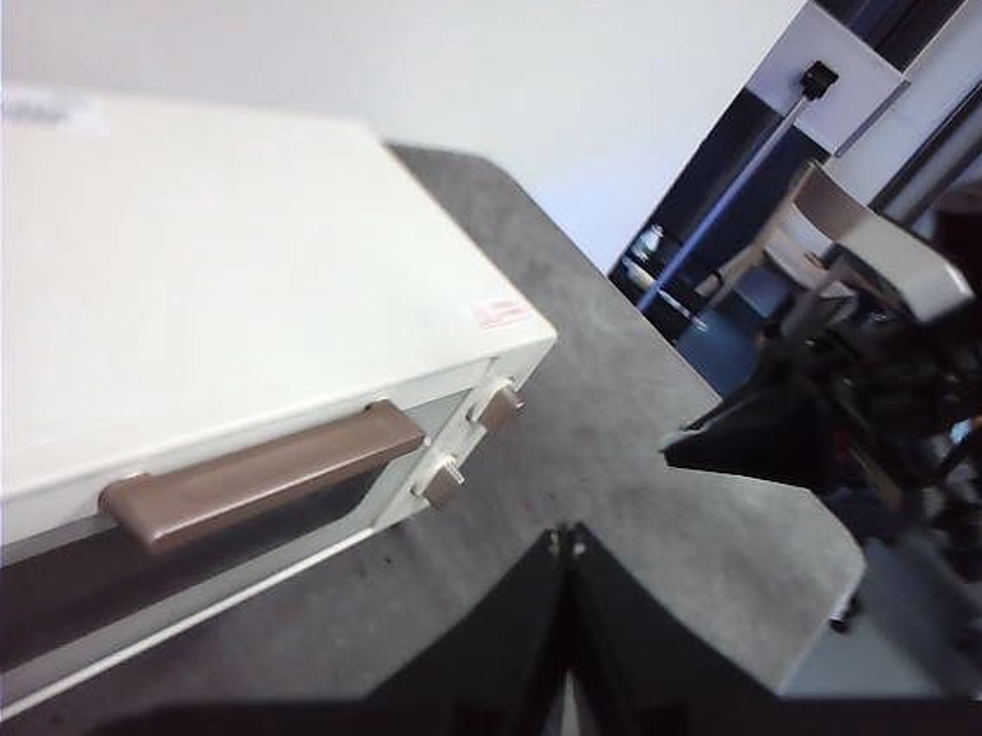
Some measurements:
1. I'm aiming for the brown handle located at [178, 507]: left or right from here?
Left.
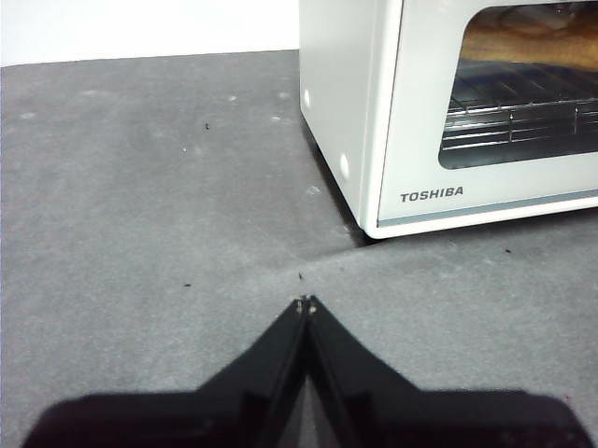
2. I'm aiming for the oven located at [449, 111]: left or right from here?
Right.
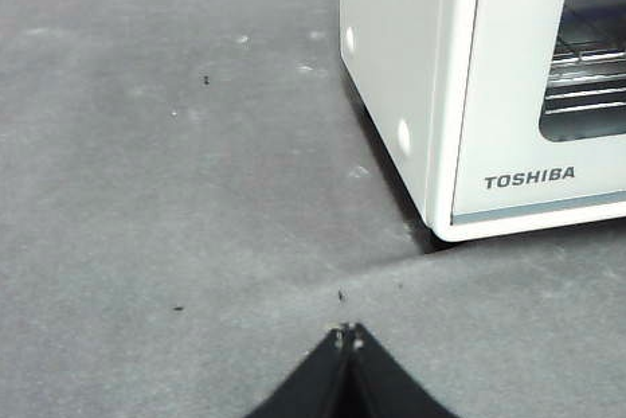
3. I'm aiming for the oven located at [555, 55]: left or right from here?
Right.
